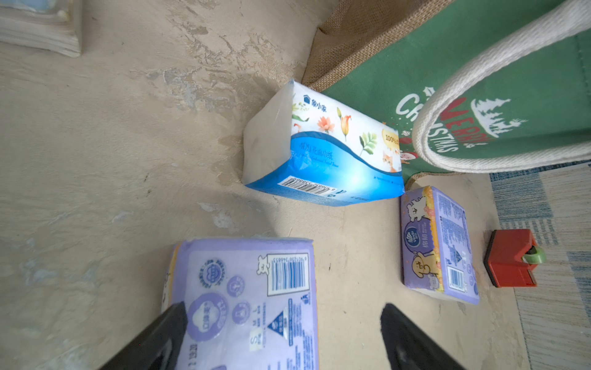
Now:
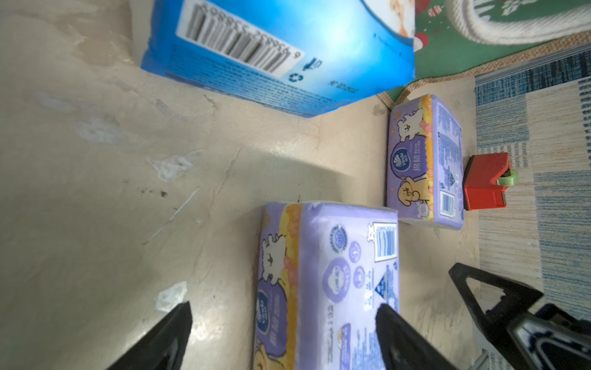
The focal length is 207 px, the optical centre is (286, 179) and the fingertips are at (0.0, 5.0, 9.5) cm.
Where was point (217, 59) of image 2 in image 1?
[292, 189]
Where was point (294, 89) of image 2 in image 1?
[329, 199]
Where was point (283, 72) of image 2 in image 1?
[324, 194]
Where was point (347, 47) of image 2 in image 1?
[360, 185]
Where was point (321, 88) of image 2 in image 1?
[346, 198]
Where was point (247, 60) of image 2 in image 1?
[307, 190]
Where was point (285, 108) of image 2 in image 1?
[321, 203]
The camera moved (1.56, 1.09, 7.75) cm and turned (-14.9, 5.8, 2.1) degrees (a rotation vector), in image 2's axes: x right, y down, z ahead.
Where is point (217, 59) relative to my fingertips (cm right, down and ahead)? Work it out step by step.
Match in image 1: (292, 189)
Lens distortion: small, but non-square pixels can throw off triangulation
Estimated depth: about 8.8 cm
Right of the camera: about -2.9 cm
Down from the camera: about -4.8 cm
From the fingertips = (right, down, depth) - fingertips = (-2.9, -4.8, 8.8) - (0.0, 5.0, 9.5) = (-2.9, -9.8, -0.7) cm
Between the fingers? no
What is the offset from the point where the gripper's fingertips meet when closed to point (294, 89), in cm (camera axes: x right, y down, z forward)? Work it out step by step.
Match in image 1: (329, 199)
Lens distortion: small, but non-square pixels can throw off triangulation
Estimated depth: about 11.6 cm
Right of the camera: about 0.5 cm
Down from the camera: about -4.7 cm
From the fingertips = (right, down, depth) - fingertips = (0.5, -4.7, 11.6) - (0.0, 5.0, 9.5) = (0.5, -9.7, 2.1) cm
Between the fingers? no
